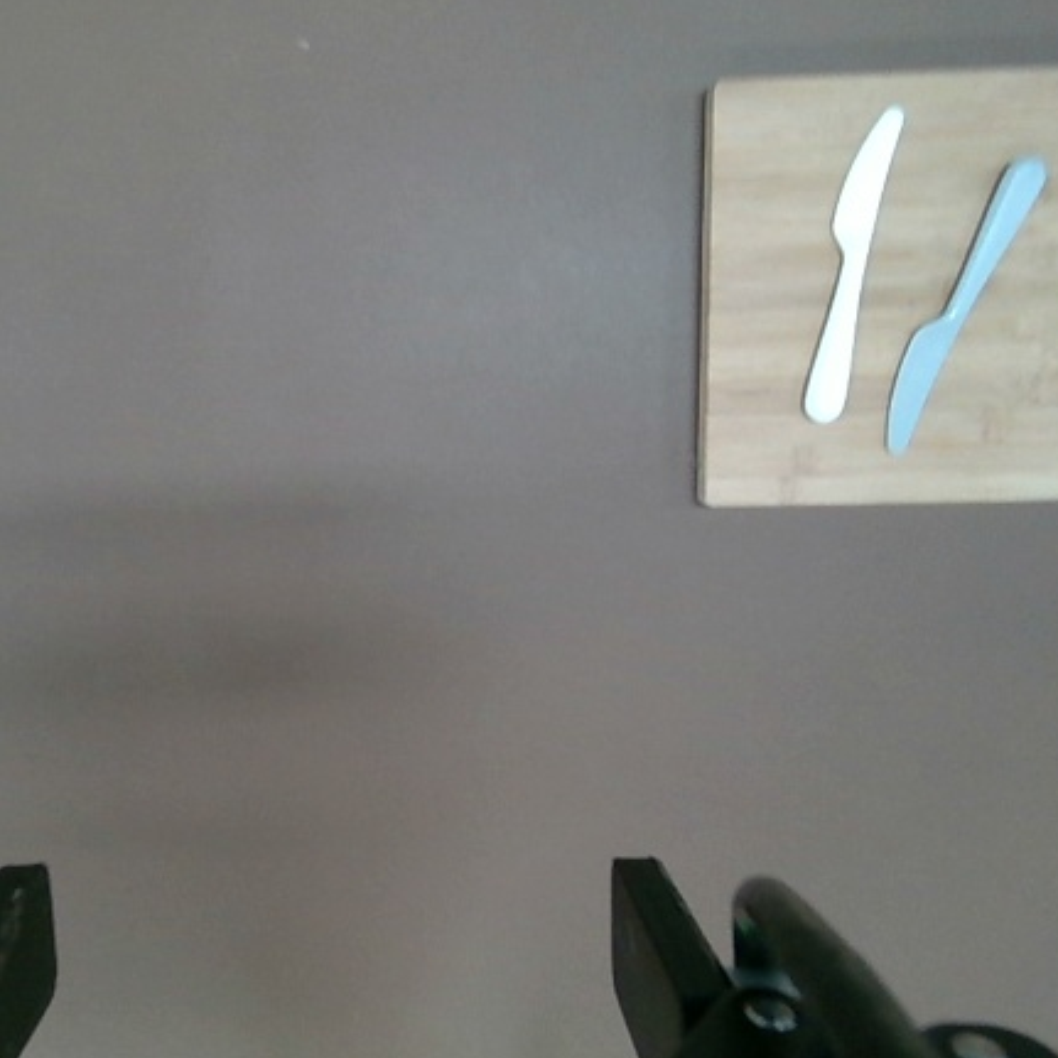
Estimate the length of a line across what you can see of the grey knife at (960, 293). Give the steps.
Actual size: about 16.8 cm
Opposite edges: (886, 436), (1032, 157)
Size in the image = sqrt((1032 - 886)^2 + (436 - 157)^2) = 315 px
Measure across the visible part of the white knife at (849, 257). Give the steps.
Actual size: about 16.9 cm
Opposite edges: (816, 420), (879, 117)
Size in the image = sqrt((879 - 816)^2 + (420 - 117)^2) = 309 px
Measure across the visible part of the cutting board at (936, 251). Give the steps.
Actual size: about 23.9 cm
Opposite edges: (936, 72), (936, 501)
Size in the image = 501 - 72 = 429 px
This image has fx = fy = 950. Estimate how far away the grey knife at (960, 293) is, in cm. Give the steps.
Distance from the camera = focal length * actual size / size in the image = 950 * 16.8 / 315 = 50.7 cm
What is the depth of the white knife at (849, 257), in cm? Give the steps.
Distance from the camera = focal length * actual size / size in the image = 950 * 16.9 / 309 = 52.0 cm
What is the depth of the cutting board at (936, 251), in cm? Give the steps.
Distance from the camera = focal length * actual size / size in the image = 950 * 23.9 / 429 = 52.9 cm
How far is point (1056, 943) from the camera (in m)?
0.61
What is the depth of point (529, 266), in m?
0.55
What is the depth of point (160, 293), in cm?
56.1
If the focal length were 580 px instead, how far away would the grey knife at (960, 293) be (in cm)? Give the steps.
Distance from the camera = focal length * actual size / size in the image = 580 * 16.8 / 315 = 30.9 cm
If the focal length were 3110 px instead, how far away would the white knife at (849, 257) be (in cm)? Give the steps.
Distance from the camera = focal length * actual size / size in the image = 3110 * 16.9 / 309 = 170.1 cm
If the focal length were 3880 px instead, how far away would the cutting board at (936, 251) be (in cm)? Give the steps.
Distance from the camera = focal length * actual size / size in the image = 3880 * 23.9 / 429 = 216.2 cm
